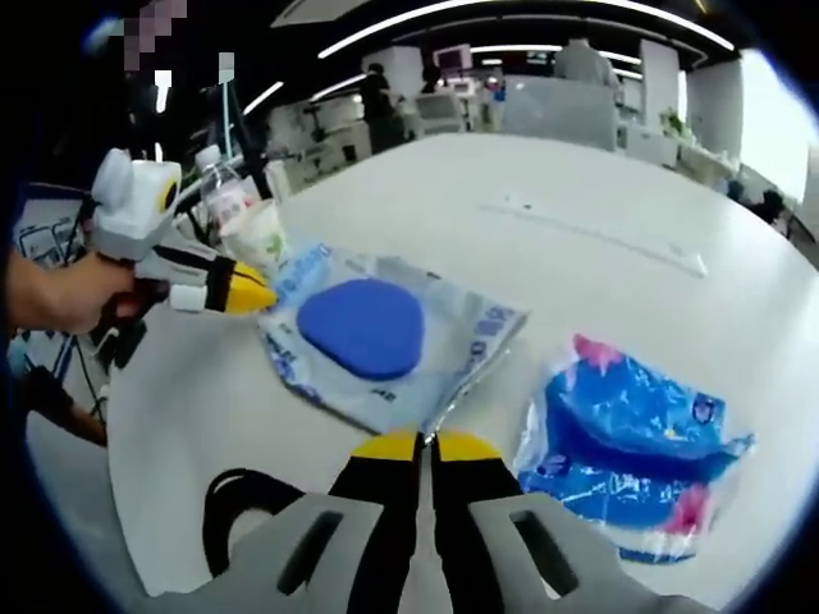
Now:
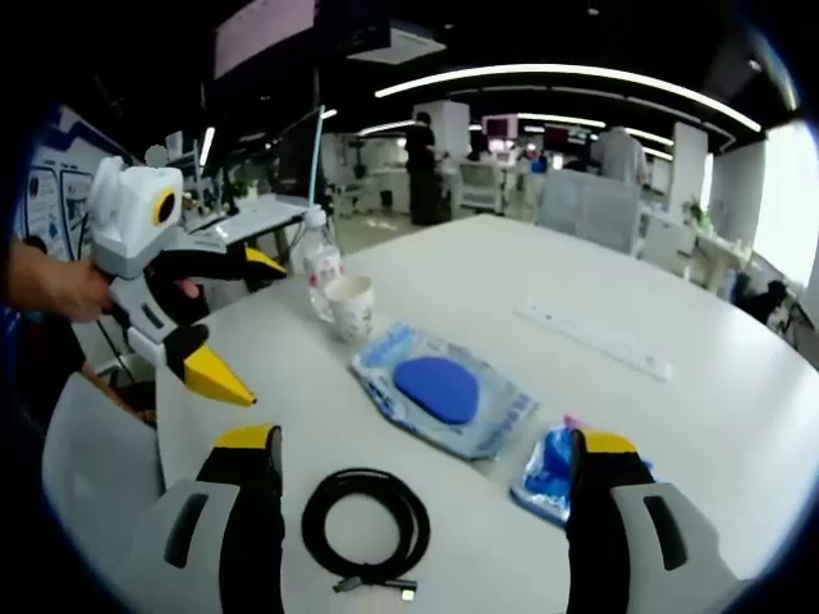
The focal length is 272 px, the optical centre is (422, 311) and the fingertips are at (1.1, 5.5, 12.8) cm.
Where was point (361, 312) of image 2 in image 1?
[263, 243]
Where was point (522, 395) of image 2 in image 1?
[494, 310]
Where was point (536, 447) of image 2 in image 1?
[530, 407]
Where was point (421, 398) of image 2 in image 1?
[332, 346]
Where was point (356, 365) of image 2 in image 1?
[257, 314]
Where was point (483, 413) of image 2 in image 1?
[431, 357]
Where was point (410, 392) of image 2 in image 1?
[316, 338]
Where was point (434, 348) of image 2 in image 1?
[357, 269]
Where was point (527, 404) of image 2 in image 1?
[504, 323]
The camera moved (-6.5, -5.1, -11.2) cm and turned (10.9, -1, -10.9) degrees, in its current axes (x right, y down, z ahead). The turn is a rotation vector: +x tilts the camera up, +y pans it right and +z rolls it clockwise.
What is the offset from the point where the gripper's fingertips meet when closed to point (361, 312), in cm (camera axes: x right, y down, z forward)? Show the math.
Same point in image 1: (263, 243)
Lens distortion: too large to triangulate
Estimated depth ≈ 35.5 cm
Right of the camera = (x - centre x) * depth / focal length = (361 - 422) * 35.5 / 272 = -8.0 cm
Down from the camera = (y - centre y) * depth / focal length = (312 - 311) * 35.5 / 272 = 0.1 cm
Offset = (right, down, depth) - fingertips = (-8.0, 0.1, 35.5) - (1.1, 5.5, 12.8) = (-9.1, -5.4, 22.7) cm
Between the fingers? no
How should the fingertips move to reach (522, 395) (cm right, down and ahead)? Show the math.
Same point in image 1: (494, 310)
Lens distortion: too large to triangulate
Estimated depth ≈ 27.5 cm
Right of the camera ≈ 11.1 cm
Down from the camera ≈ 9.3 cm
Offset = (right, down, depth) - fingertips = (11.1, 9.3, 27.5) - (1.1, 5.5, 12.8) = (10.0, 3.8, 14.7) cm
Between the fingers? no
